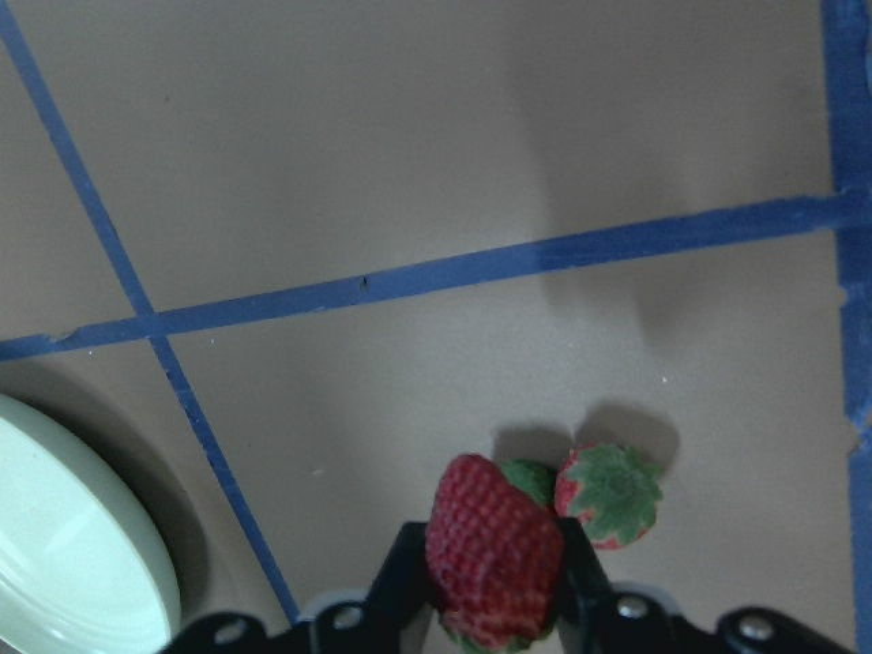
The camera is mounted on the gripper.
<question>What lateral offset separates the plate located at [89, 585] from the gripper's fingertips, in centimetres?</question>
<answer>left: 20.4 cm</answer>
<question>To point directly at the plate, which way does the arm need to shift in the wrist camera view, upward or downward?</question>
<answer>down</answer>
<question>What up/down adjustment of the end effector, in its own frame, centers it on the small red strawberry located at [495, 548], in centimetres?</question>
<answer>up: 1.7 cm</answer>
